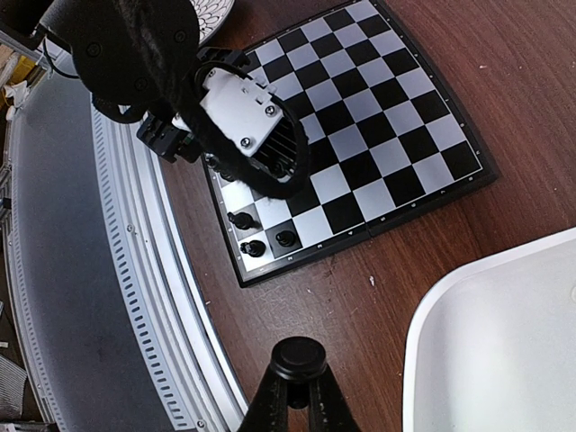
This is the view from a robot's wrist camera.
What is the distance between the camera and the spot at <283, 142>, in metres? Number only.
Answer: 0.187
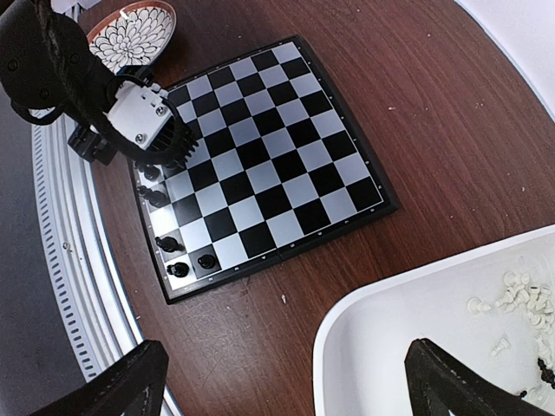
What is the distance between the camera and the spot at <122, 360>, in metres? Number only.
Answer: 0.074
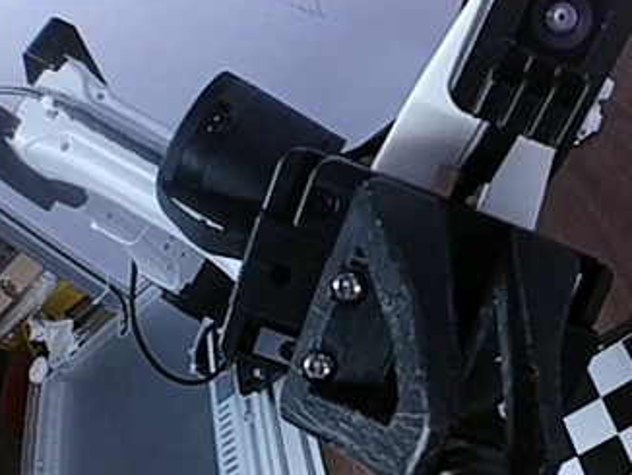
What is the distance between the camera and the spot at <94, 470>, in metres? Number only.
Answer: 0.811
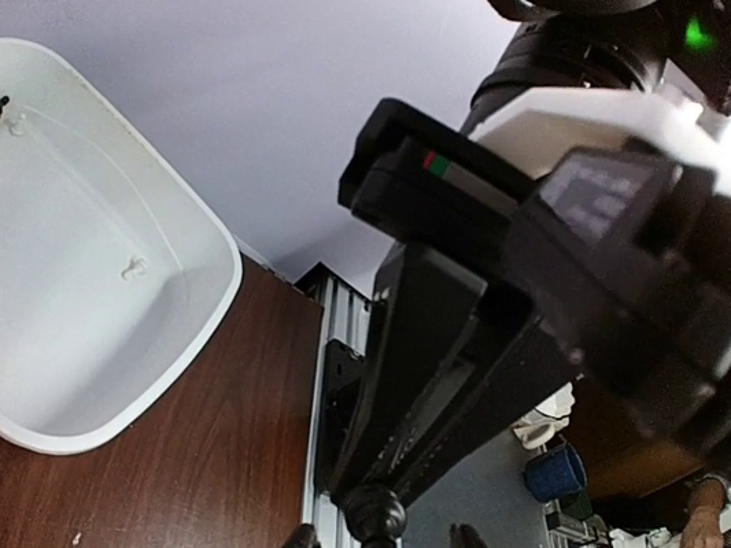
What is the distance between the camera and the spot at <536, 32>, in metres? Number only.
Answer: 0.132
